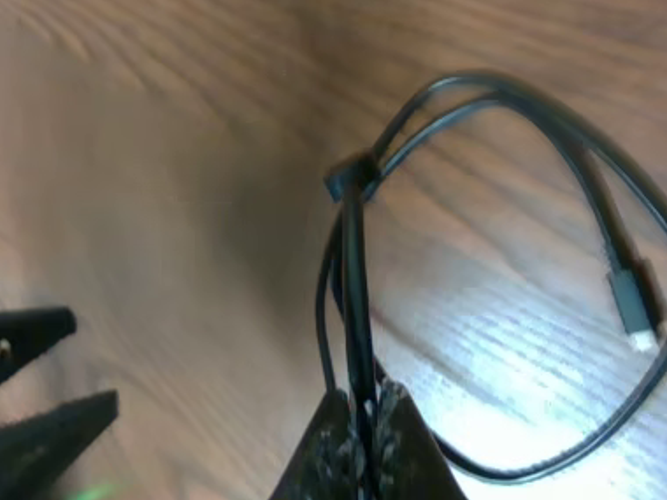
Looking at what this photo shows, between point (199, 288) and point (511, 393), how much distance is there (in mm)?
195

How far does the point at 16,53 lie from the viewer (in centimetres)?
49.0

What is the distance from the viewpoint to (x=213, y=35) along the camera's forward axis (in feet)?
1.046

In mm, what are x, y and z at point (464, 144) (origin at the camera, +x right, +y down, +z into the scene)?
(52, -42, 223)

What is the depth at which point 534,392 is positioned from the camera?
0.211 metres

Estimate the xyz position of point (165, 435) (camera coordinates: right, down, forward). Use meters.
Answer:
(-0.108, 0.120, 0.373)

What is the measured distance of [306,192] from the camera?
0.280 meters

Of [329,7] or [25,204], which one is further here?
[25,204]

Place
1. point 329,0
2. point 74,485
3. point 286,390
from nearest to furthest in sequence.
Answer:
point 329,0 → point 286,390 → point 74,485

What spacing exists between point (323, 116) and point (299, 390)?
0.137m

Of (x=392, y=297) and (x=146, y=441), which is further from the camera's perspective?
(x=146, y=441)

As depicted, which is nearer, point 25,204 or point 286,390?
point 286,390

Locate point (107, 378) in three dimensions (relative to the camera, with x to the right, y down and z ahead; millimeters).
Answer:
(-161, 92, 416)

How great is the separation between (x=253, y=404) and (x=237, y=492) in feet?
0.184

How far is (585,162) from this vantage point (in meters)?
0.194

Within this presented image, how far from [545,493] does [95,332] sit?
0.332 meters

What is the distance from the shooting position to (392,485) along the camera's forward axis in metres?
0.064

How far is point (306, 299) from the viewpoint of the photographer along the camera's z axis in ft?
0.933

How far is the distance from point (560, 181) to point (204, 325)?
0.221 m

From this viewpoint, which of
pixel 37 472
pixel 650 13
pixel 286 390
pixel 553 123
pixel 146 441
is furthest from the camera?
pixel 146 441

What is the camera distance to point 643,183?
0.182m

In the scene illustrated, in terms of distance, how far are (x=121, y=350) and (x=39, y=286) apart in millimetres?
133

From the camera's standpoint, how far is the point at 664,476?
184 millimetres
